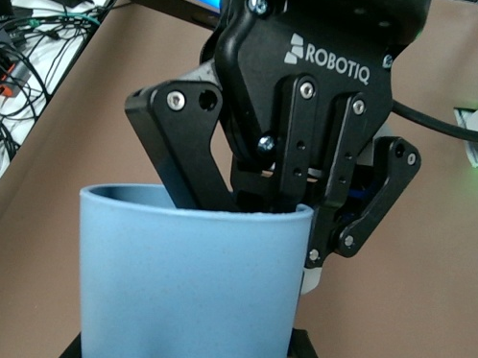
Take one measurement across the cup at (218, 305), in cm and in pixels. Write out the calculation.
True size ≈ 6.8 cm
Endpoints: (80, 305), (296, 305)
Size in the image = 296 - 80 = 216 px
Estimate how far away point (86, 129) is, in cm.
75.3
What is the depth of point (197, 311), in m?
0.100
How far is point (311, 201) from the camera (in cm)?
15.5
